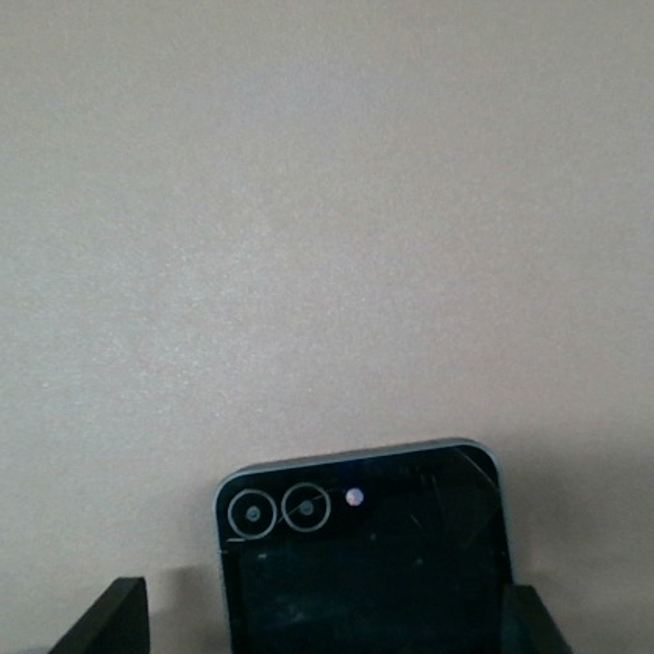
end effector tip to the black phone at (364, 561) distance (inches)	0.7
